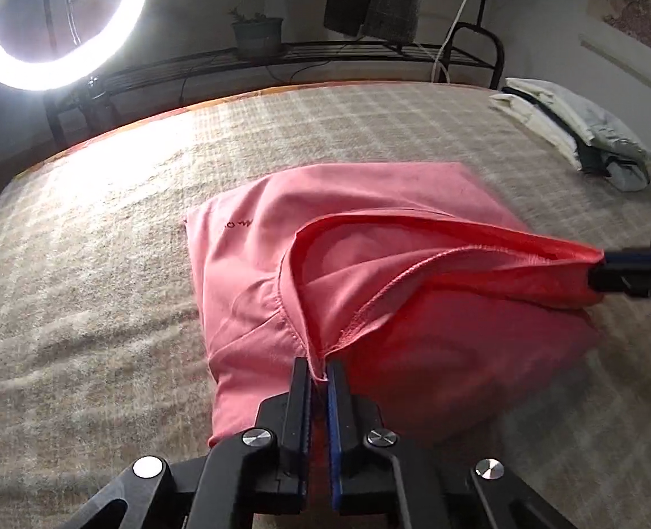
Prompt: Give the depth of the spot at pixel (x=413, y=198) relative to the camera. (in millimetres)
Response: 254 millimetres

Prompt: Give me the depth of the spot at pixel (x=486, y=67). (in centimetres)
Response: 103.6 centimetres

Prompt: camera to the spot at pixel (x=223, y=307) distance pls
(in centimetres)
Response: 18.6 centimetres

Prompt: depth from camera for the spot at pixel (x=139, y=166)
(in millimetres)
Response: 321 millimetres

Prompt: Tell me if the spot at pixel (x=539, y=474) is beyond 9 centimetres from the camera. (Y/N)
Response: Y

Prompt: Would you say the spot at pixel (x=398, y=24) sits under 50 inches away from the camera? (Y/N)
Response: Y

